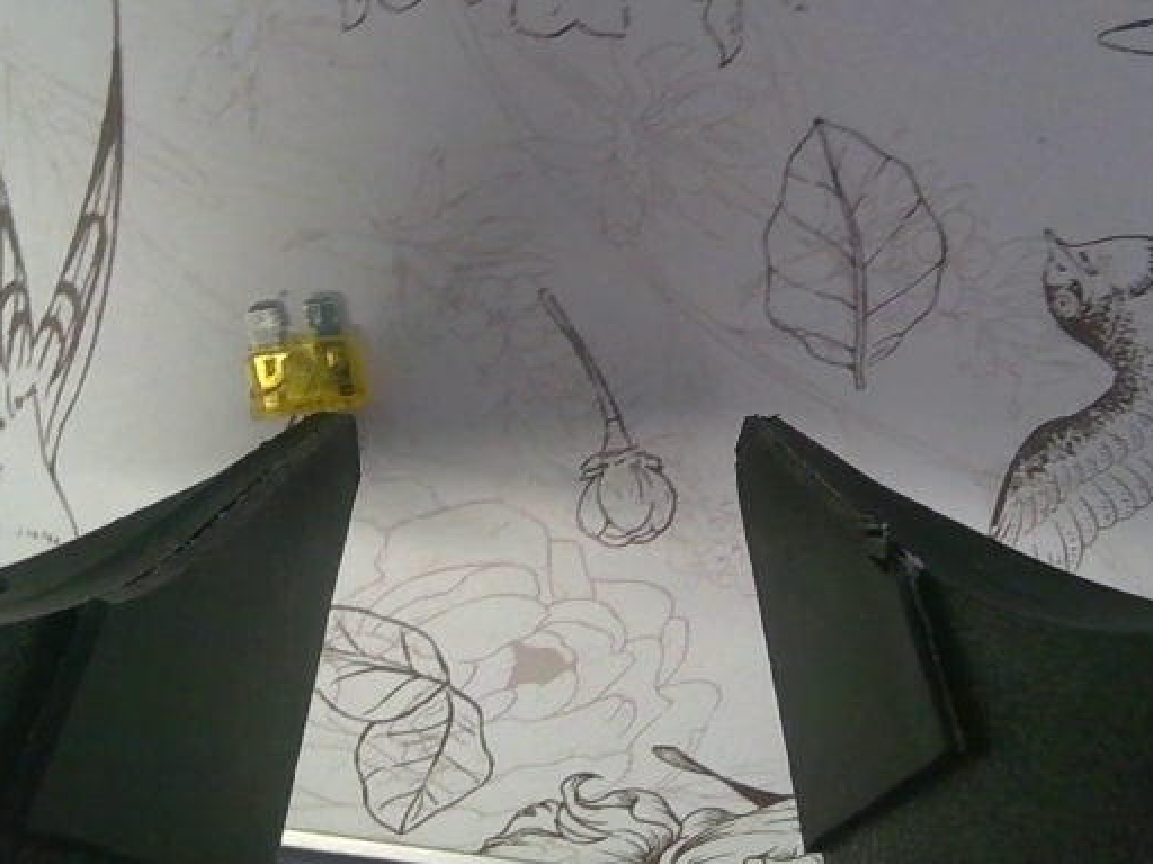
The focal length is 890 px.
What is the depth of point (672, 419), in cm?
16.0
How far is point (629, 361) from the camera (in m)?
0.155
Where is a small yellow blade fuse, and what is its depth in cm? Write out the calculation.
Location: (307, 370)
Edge pixels: (247, 361), (359, 349)
Apparent size = sqrt((359 - 247)^2 + (361 - 349)^2) = 113 px
Physical size: about 1.8 cm
Depth = focal length * physical size / apparent size = 890 * 1.8 / 113 = 14.2 cm
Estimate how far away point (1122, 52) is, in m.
0.145
